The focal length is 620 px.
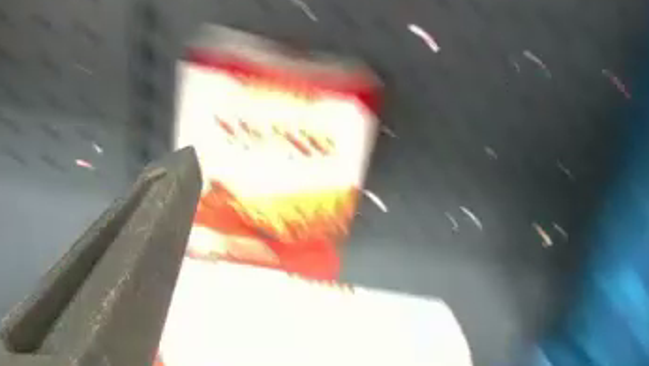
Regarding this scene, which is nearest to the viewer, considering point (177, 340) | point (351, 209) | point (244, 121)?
point (177, 340)

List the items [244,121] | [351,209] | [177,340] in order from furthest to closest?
[351,209] → [244,121] → [177,340]

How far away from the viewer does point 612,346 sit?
1.213ft

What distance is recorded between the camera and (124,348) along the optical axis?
9.2 centimetres

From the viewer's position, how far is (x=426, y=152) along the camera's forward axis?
464 millimetres

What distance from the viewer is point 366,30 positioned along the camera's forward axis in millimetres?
411

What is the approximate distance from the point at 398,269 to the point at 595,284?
16.1 centimetres

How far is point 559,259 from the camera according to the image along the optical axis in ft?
1.581

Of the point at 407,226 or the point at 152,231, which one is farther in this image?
the point at 407,226

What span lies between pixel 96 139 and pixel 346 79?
0.606 feet

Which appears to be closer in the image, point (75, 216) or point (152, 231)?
point (152, 231)

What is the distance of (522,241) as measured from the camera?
49.4 cm

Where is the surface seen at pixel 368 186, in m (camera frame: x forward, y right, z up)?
(0.479, 0.035, -0.004)

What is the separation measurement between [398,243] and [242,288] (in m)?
0.268

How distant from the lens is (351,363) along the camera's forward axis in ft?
0.806

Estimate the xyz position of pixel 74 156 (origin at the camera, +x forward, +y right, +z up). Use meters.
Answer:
(0.468, -0.179, 0.018)

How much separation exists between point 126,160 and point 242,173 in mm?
101

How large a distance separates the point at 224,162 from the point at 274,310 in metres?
0.187

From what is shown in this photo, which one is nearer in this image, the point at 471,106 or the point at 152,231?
the point at 152,231

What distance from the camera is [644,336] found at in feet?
1.160

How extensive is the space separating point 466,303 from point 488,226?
0.071 metres

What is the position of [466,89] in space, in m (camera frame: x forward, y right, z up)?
(0.434, 0.102, 0.067)

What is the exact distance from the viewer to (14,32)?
417 millimetres
